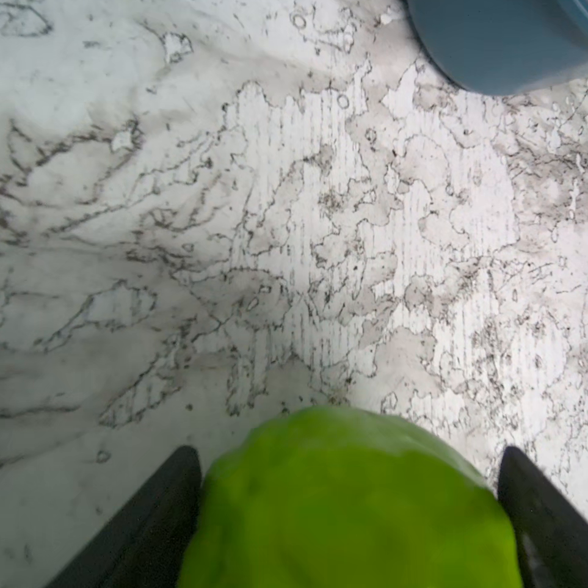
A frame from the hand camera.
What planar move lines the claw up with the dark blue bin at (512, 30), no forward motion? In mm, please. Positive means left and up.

-58, 83

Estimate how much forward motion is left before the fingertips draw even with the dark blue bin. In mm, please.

89

